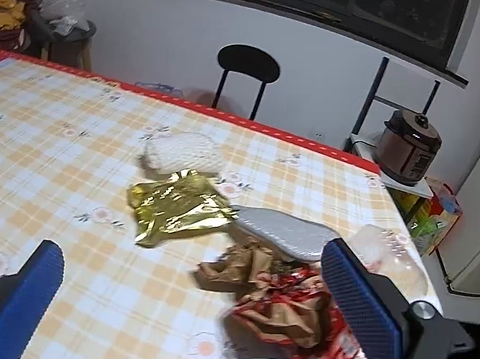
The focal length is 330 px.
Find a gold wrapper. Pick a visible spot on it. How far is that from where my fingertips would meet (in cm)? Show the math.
Where the fingertips would meet: pixel (194, 238), depth ≈ 13.1 cm
Gold wrapper: pixel (183, 202), depth ≈ 43.5 cm
Ahead = object depth − fingertip depth = 43.5 − 13.1 = 30.4 cm
Right of the fingertips ≈ -1.5 cm
Down from the fingertips ≈ 3.0 cm
Straight-line distance = √(ahead² + right² + down²) = √(30.4² + (-1.5)² + 3.0²) = 30.6 cm
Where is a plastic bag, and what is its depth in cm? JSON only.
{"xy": [67, 13], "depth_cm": 119.0}
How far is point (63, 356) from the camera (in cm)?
26.0
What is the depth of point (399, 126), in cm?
114.6
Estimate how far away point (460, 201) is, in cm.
136.5
